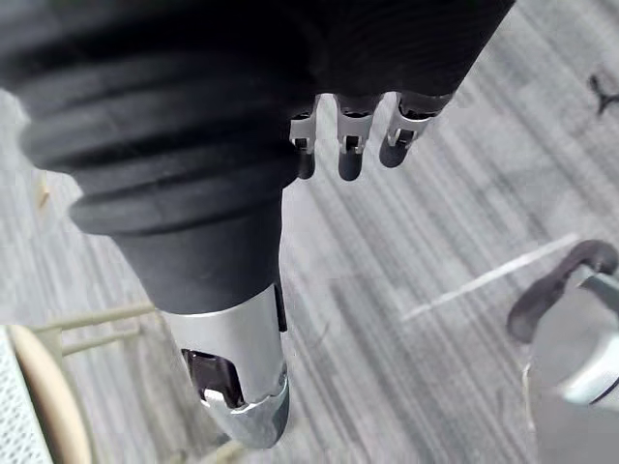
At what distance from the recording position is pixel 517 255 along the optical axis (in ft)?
1.585

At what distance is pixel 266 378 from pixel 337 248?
0.571 m

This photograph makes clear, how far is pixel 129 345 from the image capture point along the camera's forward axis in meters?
1.027

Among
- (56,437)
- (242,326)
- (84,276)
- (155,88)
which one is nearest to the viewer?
(155,88)

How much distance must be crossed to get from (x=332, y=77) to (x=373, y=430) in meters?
0.696

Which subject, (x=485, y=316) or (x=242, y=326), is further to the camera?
(x=485, y=316)

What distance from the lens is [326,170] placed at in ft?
2.120

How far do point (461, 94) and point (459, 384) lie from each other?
0.516m

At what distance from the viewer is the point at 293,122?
4.14 inches

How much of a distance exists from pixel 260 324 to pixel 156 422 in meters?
1.154

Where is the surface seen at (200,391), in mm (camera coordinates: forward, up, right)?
(76, -39, -26)

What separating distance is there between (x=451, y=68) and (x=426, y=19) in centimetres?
1.8

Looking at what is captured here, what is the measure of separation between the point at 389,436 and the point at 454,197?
48.3 centimetres

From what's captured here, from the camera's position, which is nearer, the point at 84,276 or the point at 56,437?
the point at 56,437

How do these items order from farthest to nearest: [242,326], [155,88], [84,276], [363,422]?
[84,276]
[363,422]
[242,326]
[155,88]

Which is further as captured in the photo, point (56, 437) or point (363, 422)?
point (363, 422)

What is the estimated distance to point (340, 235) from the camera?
633 millimetres

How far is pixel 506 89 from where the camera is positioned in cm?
48.7

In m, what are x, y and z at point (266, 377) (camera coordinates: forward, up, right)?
(0.075, -0.035, -0.009)

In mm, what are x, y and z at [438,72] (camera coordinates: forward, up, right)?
(68, 39, 32)

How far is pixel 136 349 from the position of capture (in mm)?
1000

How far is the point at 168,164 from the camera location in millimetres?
48

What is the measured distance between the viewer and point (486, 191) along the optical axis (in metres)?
0.505
